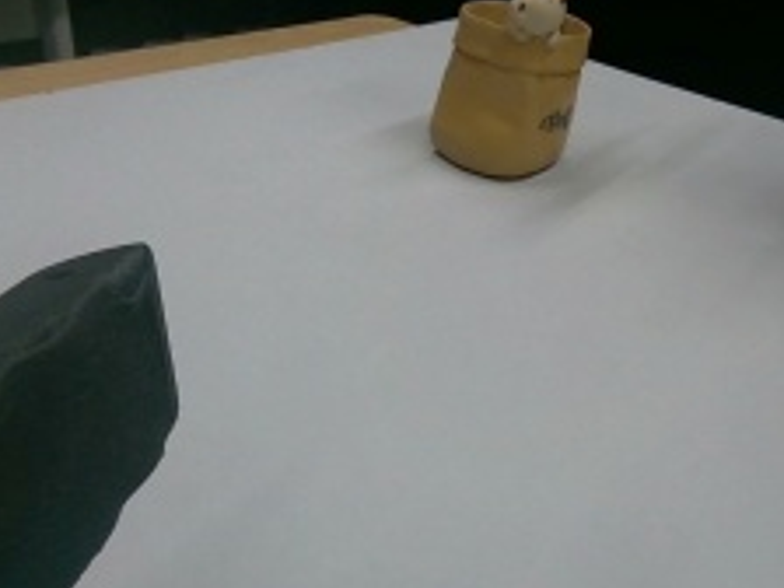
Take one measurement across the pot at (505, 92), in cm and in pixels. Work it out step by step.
Physical size ~ 7.1 cm
Opposite edges: (455, 35), (584, 67)
Size in the image = sqrt((584 - 455)**2 + (67 - 35)**2) = 133 px
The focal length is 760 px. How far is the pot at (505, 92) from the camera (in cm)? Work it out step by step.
Depth = focal length * physical size / size in the image = 760 * 7.1 / 133 = 40.6 cm
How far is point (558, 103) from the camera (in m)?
0.409
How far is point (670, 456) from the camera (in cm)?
25.3
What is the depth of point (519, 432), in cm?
25.1
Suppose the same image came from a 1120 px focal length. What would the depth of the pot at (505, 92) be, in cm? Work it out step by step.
Depth = focal length * physical size / size in the image = 1120 * 7.1 / 133 = 59.8 cm
